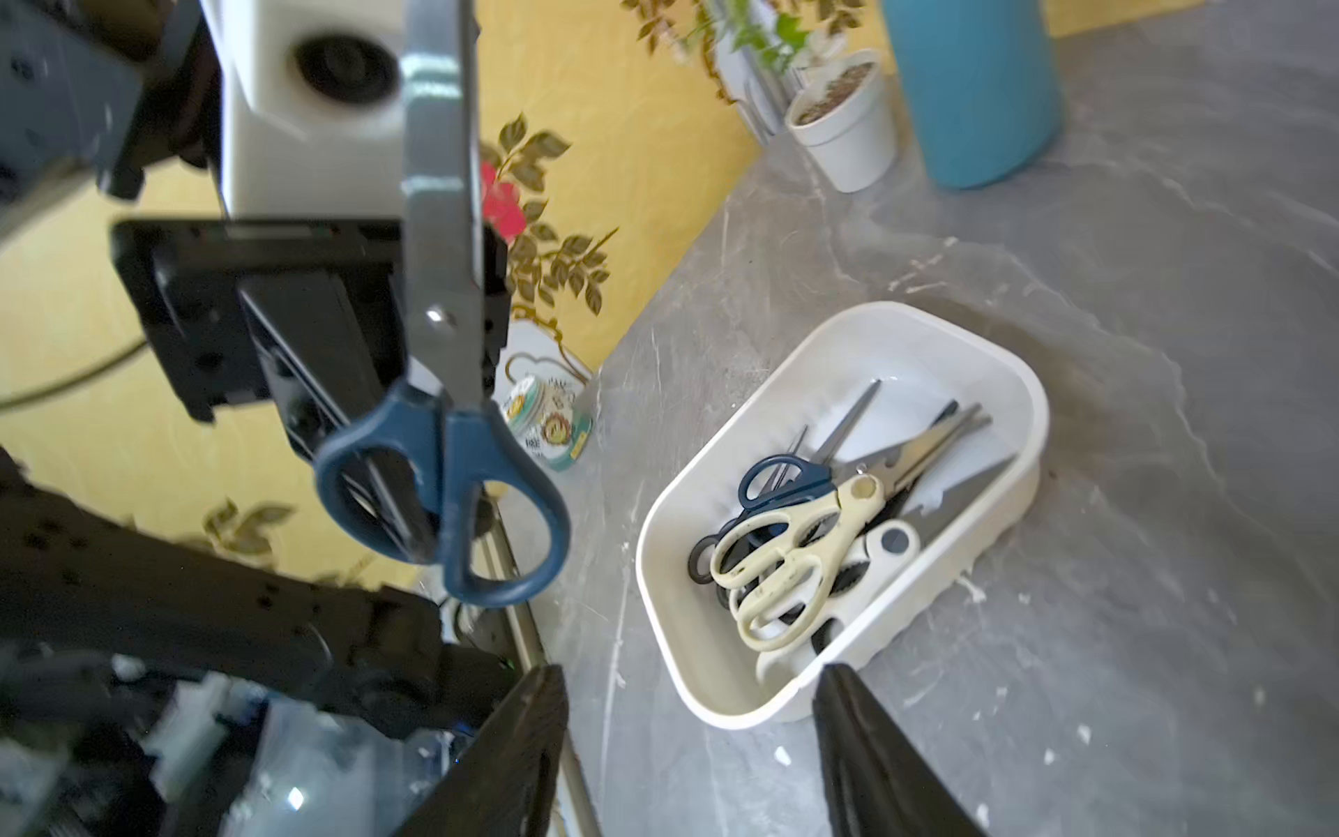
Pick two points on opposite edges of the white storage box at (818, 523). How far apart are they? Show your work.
Real span ~ 24.9 cm
Edge pixels: (671, 673), (994, 345)
Span in the image = sqrt((994 - 671)**2 + (673 - 345)**2) = 460 px
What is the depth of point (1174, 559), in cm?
21.4
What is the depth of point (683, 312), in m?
0.58
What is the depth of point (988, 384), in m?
0.28
